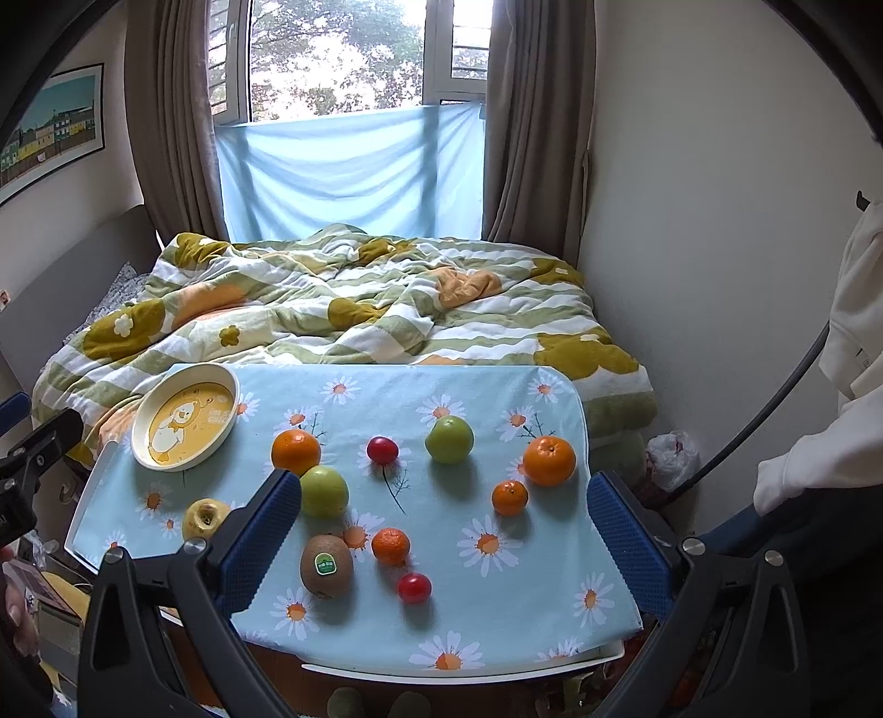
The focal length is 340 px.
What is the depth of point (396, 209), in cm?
147.1
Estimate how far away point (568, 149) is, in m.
1.113
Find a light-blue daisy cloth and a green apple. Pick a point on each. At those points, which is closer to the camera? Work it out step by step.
Light-blue daisy cloth: pixel (528, 589), depth ≈ 27.2 cm
Green apple: pixel (448, 442), depth ≈ 35.6 cm
Depths: 27.2 < 35.6
Answer: light-blue daisy cloth
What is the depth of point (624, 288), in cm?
99.7
